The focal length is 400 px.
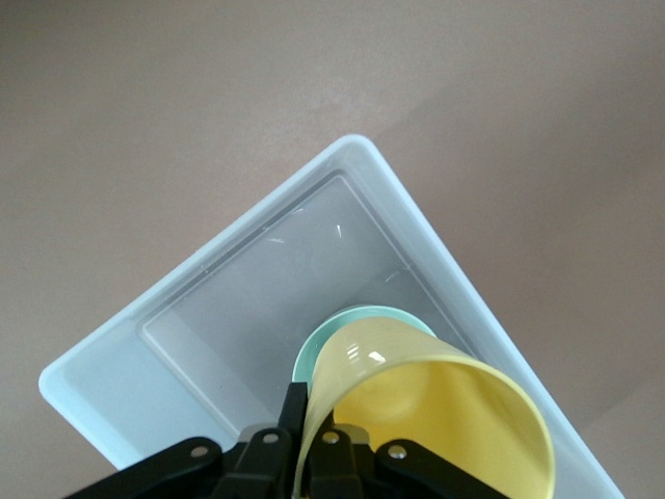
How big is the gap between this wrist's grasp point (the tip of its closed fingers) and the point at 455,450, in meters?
0.07

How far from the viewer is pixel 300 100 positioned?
32.0cm

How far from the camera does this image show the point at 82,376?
10.95 inches

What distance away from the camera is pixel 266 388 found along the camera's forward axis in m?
0.35

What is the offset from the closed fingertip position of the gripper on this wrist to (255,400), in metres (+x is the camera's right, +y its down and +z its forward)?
(-0.060, 0.066, 0.187)

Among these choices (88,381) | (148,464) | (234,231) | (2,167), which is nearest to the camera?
(148,464)

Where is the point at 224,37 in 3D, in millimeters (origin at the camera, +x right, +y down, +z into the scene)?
(-86, -167, 310)

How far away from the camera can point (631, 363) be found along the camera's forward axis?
1.225 ft

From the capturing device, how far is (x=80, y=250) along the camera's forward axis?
0.33 meters

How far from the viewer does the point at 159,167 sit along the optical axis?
32.1 cm

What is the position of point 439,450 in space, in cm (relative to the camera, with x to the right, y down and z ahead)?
(4.7, 9.0, 18.3)

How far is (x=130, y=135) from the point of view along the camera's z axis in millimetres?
316

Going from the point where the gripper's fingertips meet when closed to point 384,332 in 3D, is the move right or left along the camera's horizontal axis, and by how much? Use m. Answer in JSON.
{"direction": "right", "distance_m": 0.032}

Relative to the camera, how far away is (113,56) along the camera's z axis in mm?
307

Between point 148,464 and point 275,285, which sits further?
point 275,285

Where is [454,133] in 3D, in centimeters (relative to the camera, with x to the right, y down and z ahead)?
(9.8, -9.9, 33.1)

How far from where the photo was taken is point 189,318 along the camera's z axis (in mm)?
337

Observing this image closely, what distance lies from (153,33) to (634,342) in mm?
491

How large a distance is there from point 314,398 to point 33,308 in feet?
1.00

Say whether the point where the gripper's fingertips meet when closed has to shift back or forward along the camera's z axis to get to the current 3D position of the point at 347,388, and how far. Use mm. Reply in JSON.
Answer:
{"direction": "back", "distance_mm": 39}

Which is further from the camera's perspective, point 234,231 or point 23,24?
point 23,24

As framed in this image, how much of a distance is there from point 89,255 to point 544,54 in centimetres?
40.7

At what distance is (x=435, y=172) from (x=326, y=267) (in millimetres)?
121

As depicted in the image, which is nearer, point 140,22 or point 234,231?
point 234,231

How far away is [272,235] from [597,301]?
0.30 meters

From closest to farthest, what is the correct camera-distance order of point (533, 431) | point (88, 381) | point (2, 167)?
point (533, 431) < point (88, 381) < point (2, 167)
